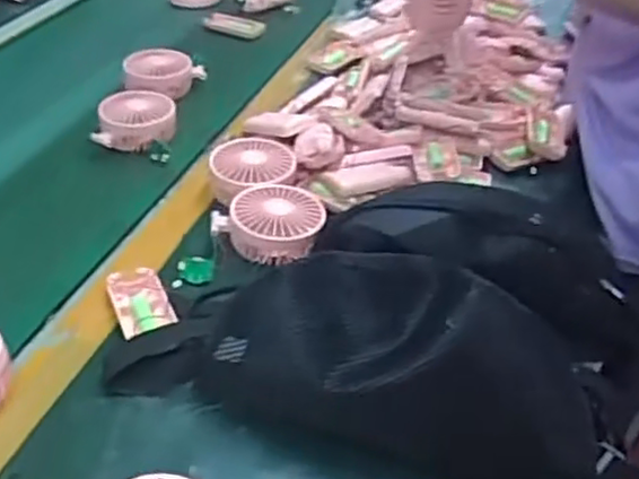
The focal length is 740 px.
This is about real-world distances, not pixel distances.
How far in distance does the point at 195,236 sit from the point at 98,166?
174mm

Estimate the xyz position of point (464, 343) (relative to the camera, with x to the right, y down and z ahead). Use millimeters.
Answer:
(97, 71, 516)

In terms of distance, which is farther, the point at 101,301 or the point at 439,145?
the point at 439,145

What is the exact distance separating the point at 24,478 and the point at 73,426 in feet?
0.17

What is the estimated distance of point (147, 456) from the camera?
0.52 metres

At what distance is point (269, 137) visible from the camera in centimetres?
80.4

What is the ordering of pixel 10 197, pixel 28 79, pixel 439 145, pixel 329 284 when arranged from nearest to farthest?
pixel 329 284 → pixel 10 197 → pixel 439 145 → pixel 28 79

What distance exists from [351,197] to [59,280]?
0.31 metres

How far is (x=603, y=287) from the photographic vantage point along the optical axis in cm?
62.8

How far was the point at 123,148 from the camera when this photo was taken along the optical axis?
2.688ft

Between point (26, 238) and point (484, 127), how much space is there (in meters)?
0.51

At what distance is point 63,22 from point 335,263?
28.31 inches

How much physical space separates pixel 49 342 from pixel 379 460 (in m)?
0.28

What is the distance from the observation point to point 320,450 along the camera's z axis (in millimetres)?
534

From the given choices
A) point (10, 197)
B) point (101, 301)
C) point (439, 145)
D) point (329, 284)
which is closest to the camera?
point (329, 284)

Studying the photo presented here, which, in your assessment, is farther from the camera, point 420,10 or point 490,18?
point 490,18

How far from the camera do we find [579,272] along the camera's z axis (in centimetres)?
64.8

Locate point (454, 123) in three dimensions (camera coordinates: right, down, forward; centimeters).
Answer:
(14.8, -12.8, 84.9)

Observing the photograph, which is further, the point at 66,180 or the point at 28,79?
the point at 28,79

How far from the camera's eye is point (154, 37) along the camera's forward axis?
112.6cm

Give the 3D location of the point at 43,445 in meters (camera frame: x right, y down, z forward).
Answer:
(-0.193, 0.144, 0.501)

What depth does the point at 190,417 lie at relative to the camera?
545 millimetres

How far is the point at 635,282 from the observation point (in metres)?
0.80
